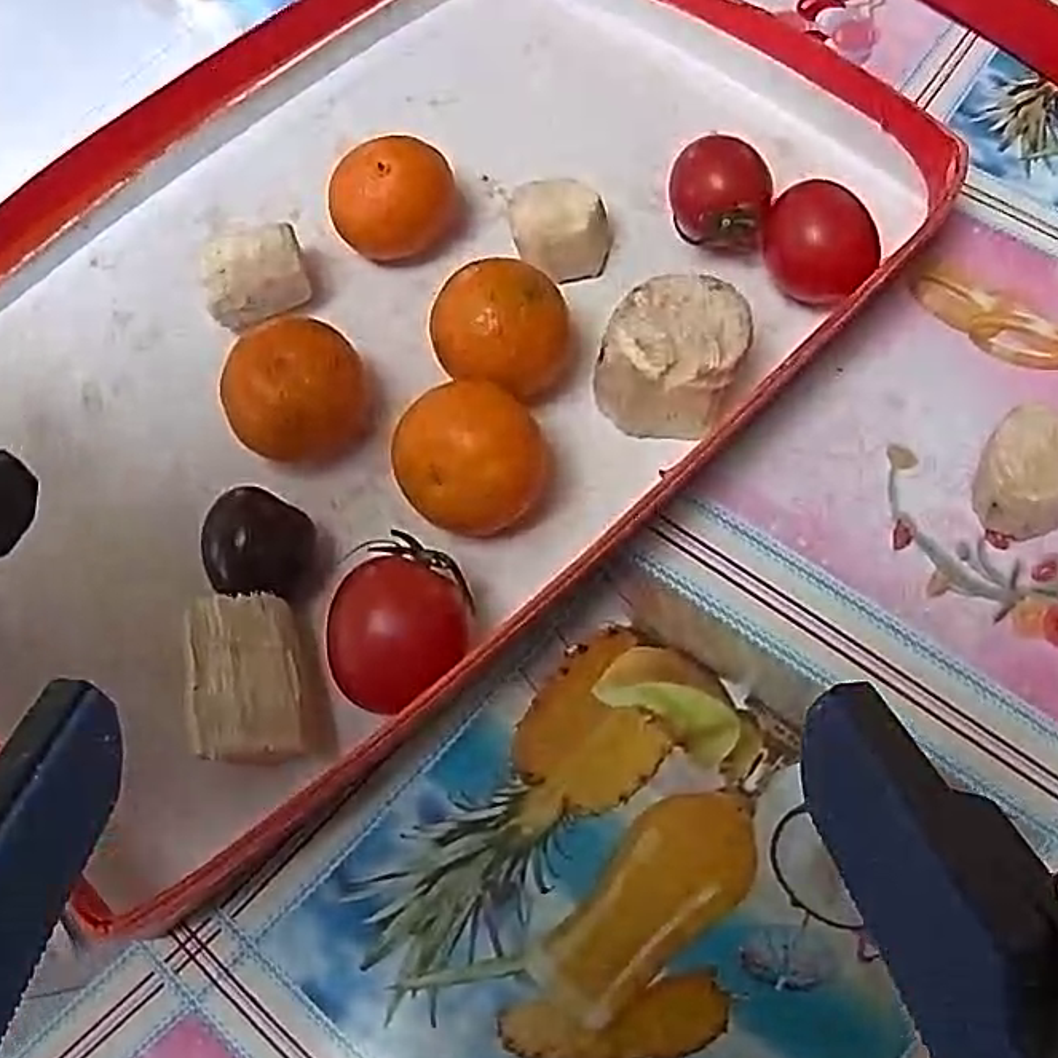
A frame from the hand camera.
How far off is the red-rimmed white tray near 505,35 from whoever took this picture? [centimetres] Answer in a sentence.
From the lens, the red-rimmed white tray near 505,35 is about 33.0 centimetres away.

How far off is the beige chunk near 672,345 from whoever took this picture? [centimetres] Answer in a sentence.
From the lens, the beige chunk near 672,345 is about 22.5 centimetres away.

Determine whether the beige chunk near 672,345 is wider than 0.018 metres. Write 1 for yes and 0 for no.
1

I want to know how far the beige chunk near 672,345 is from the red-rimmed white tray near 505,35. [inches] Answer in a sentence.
Between the beige chunk near 672,345 and the red-rimmed white tray near 505,35, the distance is 6.4 inches.

